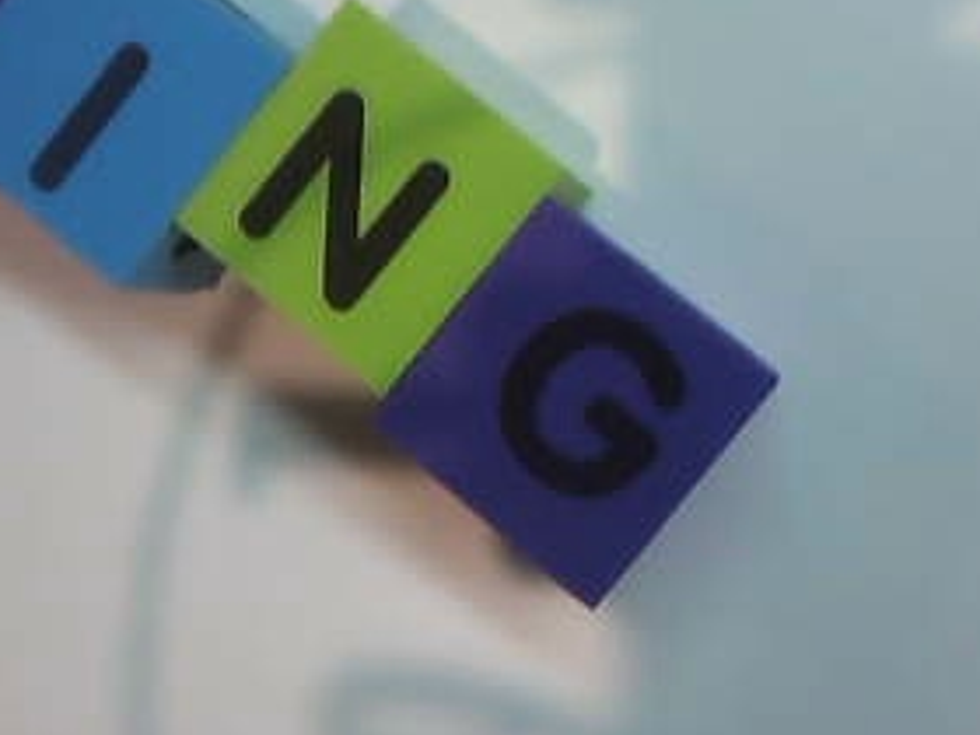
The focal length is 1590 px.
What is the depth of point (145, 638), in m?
0.33
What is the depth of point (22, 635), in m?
0.34
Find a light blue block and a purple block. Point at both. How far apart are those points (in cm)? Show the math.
Light blue block: pixel (96, 99), depth ≈ 28.2 cm
Purple block: pixel (579, 397), depth ≈ 26.6 cm
Gap across the image ≈ 9.9 cm
Depth gap = 28.2 - 26.6 = 1.6 cm
Straight-line distance = sqrt(gap across the image^2 + depth gap^2) = sqrt(9.9^2 + 1.6^2) = 10.0 cm
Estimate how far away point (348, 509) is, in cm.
32.4
